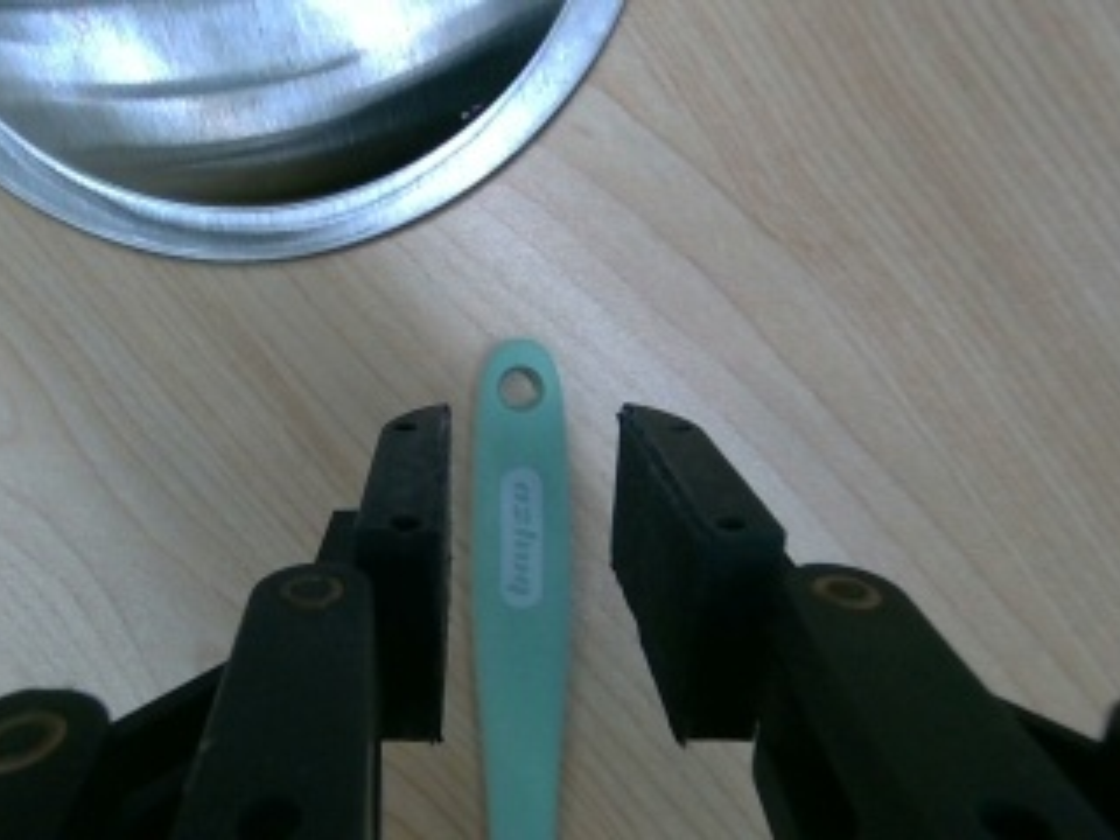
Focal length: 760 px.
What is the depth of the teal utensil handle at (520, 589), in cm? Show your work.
Real span: about 1.7 cm
Endpoints: (474, 589), (568, 589)
Span in the image = 568 - 474 = 94 px
Distance from the camera = focal length * real span / span in the image = 760 * 1.7 / 94 = 13.7 cm
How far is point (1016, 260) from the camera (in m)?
0.140
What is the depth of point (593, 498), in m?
0.142
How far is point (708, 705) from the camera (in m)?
0.076
